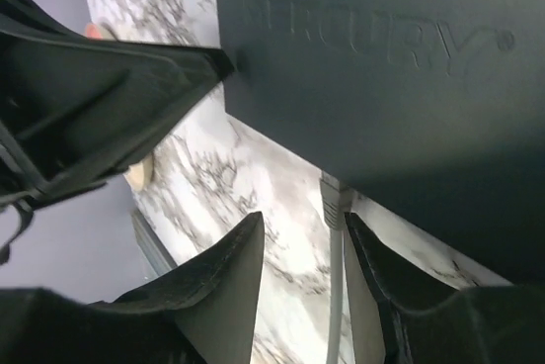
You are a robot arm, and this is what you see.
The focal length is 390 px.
Is the black switch @ (x=426, y=59) less than 1 in from the gripper's fingertips?
No.
Is the grey plug @ (x=332, y=196) less than 1.4 in from the gripper's fingertips?
Yes.
